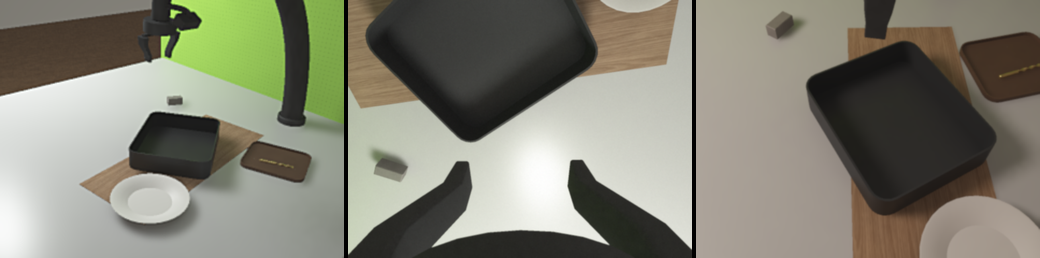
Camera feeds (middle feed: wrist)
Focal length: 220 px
what depth is the bin at x=481, y=56 at
Measure in centimeters. -> 33.8 cm
what depth is the spot at pixel x=589, y=97 at
Measure in centimeters. -> 38.1 cm
what depth is the block at x=390, y=169 at
Measure in centimeters. -> 42.0 cm
